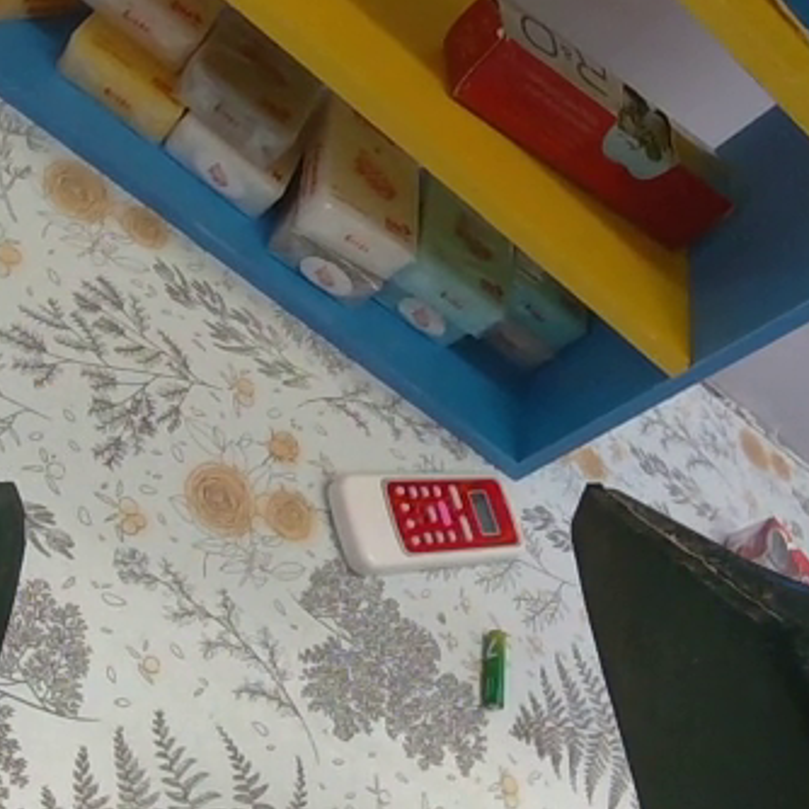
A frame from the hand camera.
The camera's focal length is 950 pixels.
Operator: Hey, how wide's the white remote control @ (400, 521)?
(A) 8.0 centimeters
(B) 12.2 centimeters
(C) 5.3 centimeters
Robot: (C) 5.3 centimeters
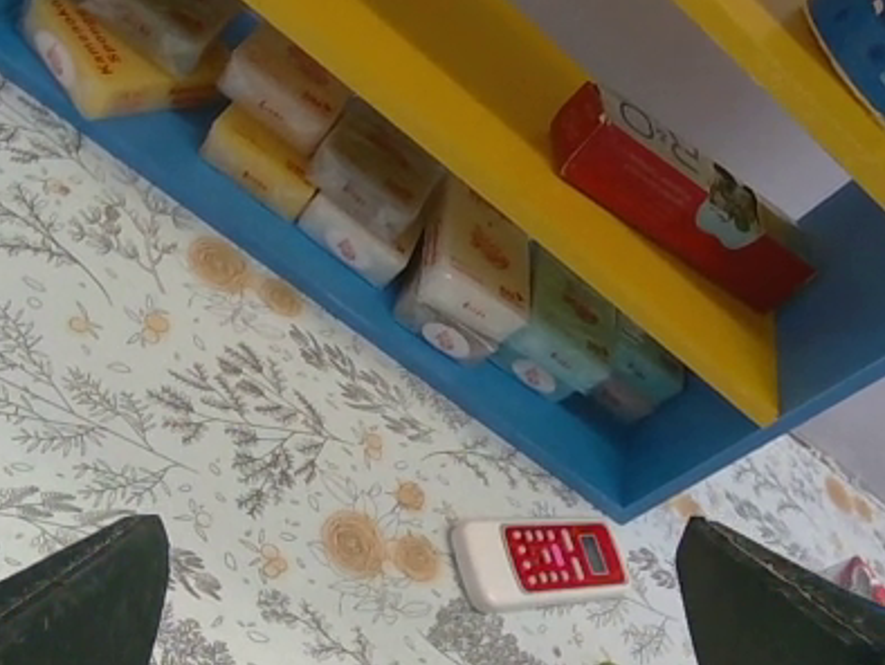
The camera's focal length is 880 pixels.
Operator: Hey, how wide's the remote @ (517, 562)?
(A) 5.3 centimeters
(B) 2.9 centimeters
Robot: (A) 5.3 centimeters
